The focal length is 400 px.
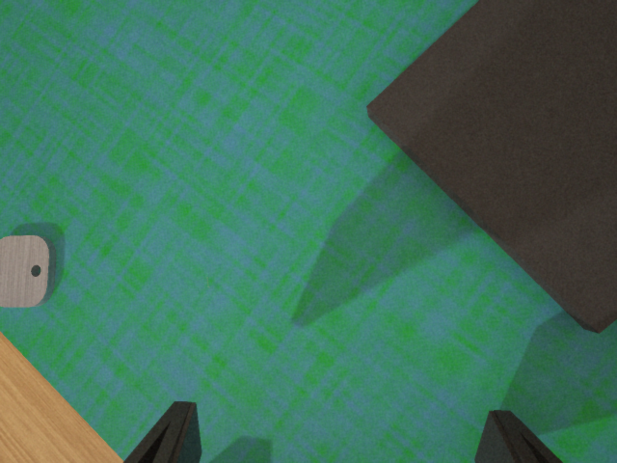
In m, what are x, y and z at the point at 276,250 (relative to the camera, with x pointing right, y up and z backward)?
(-0.010, -0.006, -0.121)

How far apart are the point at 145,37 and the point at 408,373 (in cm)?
13.9

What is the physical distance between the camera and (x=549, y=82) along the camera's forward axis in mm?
102

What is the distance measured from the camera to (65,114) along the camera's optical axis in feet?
0.47

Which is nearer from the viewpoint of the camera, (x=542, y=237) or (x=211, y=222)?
(x=542, y=237)

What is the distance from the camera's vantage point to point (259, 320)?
11.9cm

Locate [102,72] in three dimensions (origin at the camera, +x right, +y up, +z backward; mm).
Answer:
(-73, 56, -141)

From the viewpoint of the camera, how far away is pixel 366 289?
114mm

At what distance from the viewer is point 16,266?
136 mm

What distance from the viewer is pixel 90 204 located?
0.14 meters

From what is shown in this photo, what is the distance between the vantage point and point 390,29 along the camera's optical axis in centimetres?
12.1

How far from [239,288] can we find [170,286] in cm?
2.3

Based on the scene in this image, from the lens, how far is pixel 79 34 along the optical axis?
0.477 ft

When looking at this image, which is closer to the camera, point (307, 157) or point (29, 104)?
point (307, 157)

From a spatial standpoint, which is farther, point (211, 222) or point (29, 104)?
point (29, 104)

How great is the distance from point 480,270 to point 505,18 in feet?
0.22

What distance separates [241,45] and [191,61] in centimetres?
1.8

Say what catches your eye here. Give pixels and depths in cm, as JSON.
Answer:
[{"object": "tile", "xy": [524, 138], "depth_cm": 10.2}]
